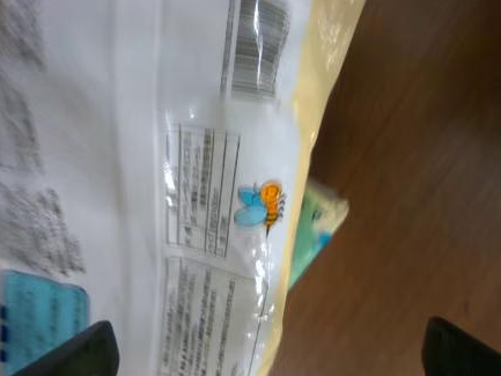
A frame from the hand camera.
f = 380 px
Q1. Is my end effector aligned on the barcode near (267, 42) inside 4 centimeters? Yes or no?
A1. No.

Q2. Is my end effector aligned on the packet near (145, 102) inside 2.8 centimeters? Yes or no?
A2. No.

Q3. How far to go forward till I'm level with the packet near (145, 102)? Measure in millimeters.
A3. Around 31 millimeters.

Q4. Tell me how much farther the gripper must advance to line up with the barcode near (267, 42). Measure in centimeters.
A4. Around 3.3 centimeters.

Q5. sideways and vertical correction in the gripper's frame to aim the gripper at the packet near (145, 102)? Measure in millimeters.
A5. 33 millimeters left and 53 millimeters up.

